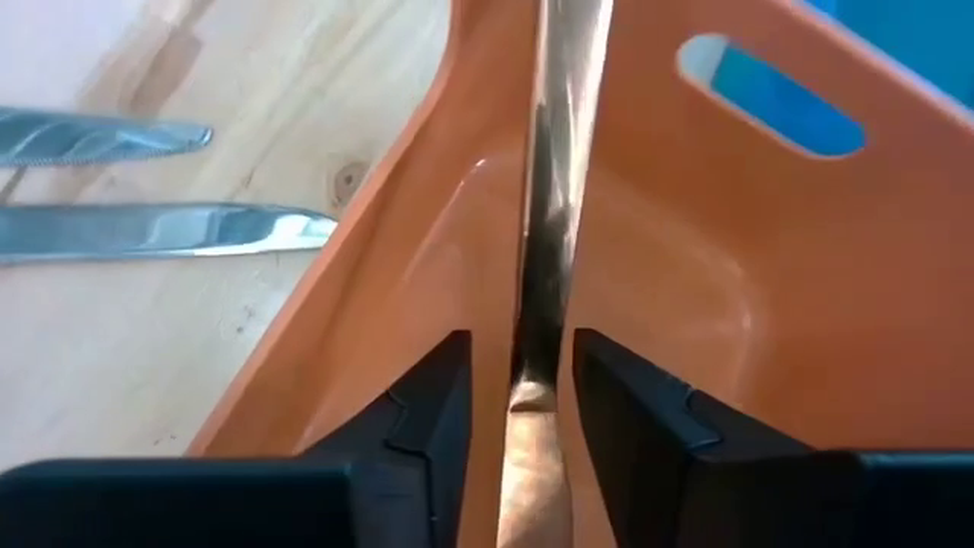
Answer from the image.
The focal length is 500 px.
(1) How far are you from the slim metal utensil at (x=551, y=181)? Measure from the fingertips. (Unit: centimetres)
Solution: Looks like 3.8 centimetres.
